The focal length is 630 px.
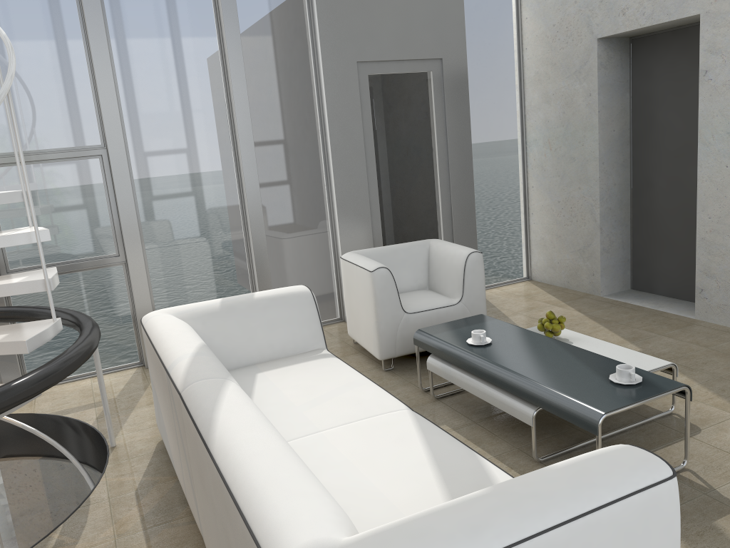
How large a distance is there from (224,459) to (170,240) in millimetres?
3274

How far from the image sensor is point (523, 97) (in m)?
5.85

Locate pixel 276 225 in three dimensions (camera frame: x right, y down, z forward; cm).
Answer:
(-71, -39, 504)

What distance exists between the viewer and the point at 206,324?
333 centimetres

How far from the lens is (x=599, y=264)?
5.36 metres

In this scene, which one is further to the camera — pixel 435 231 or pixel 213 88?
pixel 435 231

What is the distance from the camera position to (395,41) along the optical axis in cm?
512

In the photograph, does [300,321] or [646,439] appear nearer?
[646,439]

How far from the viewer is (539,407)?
8.97 ft

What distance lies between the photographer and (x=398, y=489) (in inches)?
80.4

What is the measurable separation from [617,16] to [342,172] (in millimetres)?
2393

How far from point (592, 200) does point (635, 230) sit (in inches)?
18.9

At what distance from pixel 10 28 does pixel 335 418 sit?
3402 mm

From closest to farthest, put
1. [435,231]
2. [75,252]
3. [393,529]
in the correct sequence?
[393,529], [75,252], [435,231]

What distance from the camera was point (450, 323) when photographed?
3744mm

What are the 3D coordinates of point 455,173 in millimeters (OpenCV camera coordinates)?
(793, -887, 5558)

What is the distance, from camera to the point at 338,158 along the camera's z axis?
5068 mm

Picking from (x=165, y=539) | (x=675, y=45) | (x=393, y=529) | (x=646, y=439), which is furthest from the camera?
(x=675, y=45)

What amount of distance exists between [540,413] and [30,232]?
2.79 m

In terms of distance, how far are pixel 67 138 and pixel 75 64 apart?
49cm

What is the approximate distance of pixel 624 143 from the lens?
526 cm

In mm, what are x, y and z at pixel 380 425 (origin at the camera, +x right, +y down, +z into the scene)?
(61, 603, 2518)
